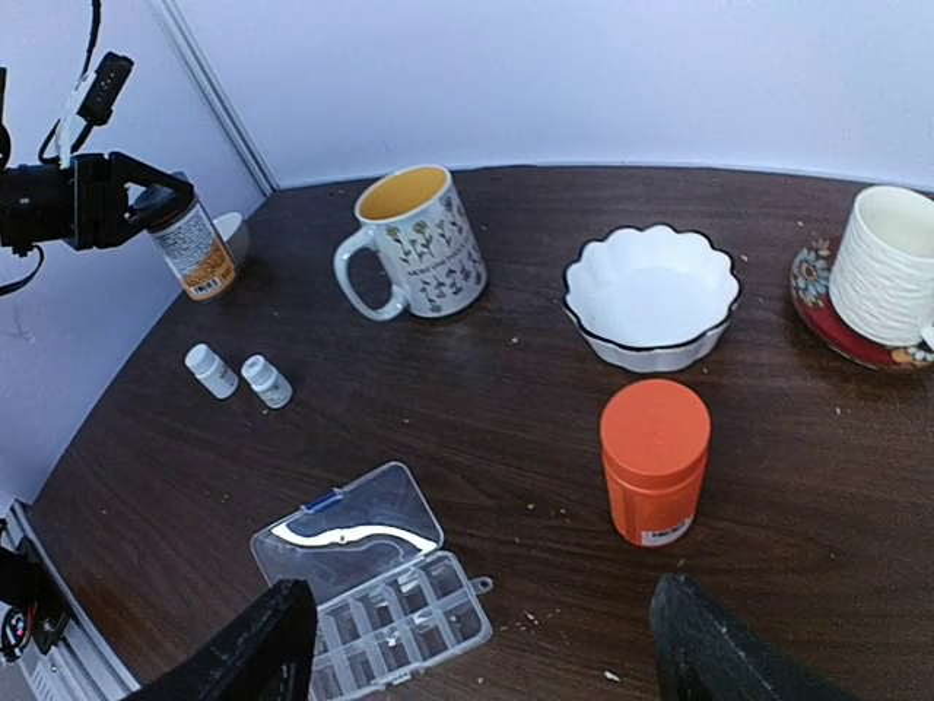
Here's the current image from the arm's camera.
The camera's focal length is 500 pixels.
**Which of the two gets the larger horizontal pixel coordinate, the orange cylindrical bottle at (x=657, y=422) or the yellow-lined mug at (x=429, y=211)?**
the orange cylindrical bottle

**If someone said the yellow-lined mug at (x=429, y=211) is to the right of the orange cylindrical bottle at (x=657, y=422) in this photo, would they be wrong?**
yes

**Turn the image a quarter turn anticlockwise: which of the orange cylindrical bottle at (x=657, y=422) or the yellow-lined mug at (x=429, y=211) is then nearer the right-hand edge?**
the orange cylindrical bottle

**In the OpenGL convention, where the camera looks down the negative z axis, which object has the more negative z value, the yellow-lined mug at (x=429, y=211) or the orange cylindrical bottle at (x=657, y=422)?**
the yellow-lined mug

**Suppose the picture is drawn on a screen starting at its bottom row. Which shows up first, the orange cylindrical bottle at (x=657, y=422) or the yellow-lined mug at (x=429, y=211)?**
the orange cylindrical bottle

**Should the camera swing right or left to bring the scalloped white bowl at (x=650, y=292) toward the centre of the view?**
right

